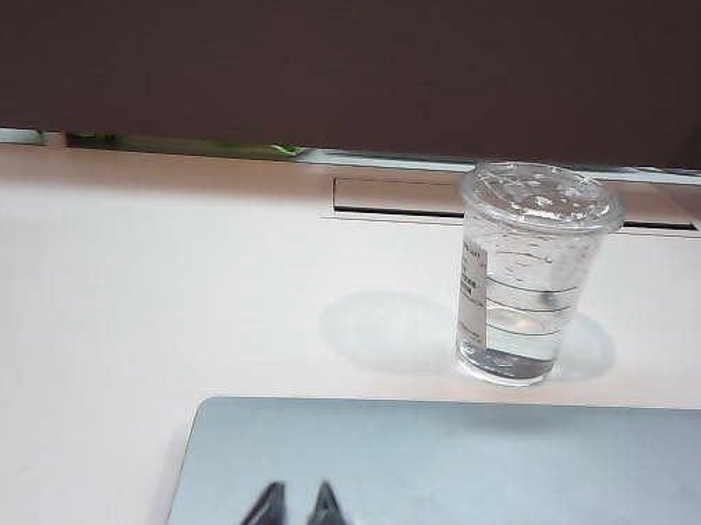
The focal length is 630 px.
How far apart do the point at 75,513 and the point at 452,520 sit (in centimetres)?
17.1

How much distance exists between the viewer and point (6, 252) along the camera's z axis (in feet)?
1.643

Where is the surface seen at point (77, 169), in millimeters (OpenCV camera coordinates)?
(-282, -97, 661)

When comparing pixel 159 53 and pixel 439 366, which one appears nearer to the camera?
pixel 439 366

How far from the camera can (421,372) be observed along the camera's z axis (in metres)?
0.403

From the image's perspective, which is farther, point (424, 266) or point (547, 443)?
point (424, 266)

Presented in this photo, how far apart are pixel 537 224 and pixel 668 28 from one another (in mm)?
471

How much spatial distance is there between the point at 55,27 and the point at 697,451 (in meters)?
0.667

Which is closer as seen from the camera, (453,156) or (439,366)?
(439,366)

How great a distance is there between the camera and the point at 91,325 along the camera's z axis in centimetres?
42.5

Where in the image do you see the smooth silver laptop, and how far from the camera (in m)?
(491, 478), 0.300 m

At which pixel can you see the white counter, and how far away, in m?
(116,339), 0.413 m

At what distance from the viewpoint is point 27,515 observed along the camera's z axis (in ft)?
0.959

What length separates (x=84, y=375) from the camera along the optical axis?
38.0 centimetres

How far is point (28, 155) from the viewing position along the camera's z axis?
687 millimetres

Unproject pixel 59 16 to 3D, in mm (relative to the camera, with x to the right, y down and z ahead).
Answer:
(-292, -248, 642)

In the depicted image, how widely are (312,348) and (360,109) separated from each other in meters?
0.365

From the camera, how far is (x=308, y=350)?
41.6cm

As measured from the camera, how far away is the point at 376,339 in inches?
17.03
